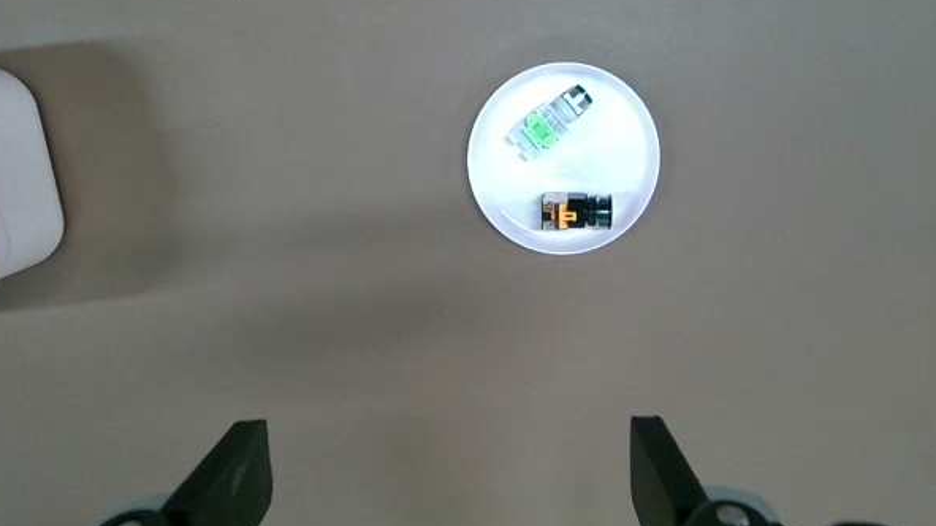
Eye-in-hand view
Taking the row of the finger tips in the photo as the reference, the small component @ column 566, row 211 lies above it.
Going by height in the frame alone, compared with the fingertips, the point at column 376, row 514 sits lower.
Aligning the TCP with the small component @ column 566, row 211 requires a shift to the right.
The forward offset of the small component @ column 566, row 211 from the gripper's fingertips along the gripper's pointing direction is 41.5 cm.
